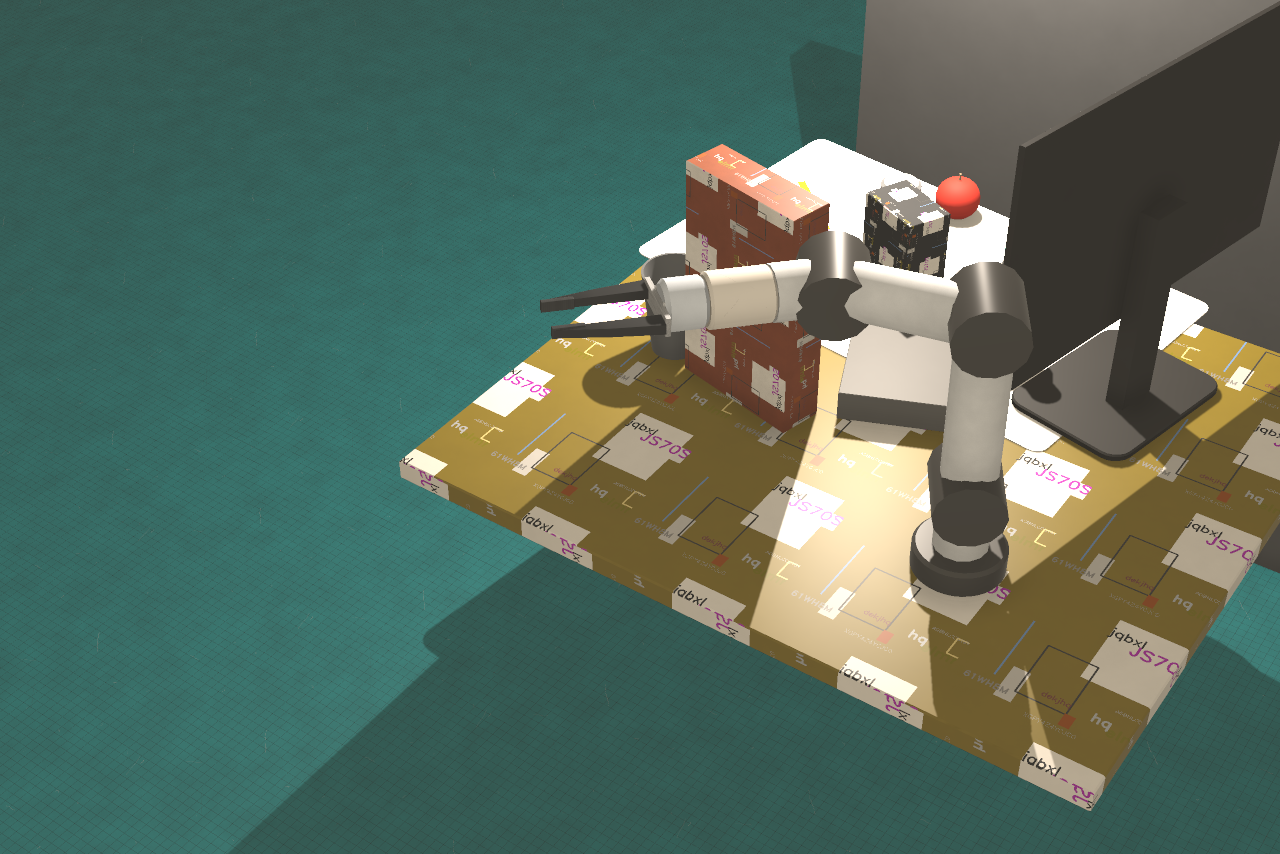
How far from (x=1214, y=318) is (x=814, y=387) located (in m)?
0.834

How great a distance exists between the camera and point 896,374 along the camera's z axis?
227.2 centimetres

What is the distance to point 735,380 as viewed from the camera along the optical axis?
2.280m

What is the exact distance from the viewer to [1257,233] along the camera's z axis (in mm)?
2656

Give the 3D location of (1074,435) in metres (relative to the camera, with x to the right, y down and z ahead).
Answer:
(0.515, 0.010, 2.225)

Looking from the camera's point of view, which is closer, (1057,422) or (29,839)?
(1057,422)

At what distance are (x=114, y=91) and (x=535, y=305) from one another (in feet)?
4.229

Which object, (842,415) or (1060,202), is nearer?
(1060,202)

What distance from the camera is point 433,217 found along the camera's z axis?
3776 mm

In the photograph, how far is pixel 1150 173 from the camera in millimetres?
2082

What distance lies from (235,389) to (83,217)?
699 millimetres

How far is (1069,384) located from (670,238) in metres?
0.597

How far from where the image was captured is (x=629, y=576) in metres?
2.073

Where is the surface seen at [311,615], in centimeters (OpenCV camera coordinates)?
(-50.7, 29.1, 289.7)

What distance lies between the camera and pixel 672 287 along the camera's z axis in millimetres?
1902

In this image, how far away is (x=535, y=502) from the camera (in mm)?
2158
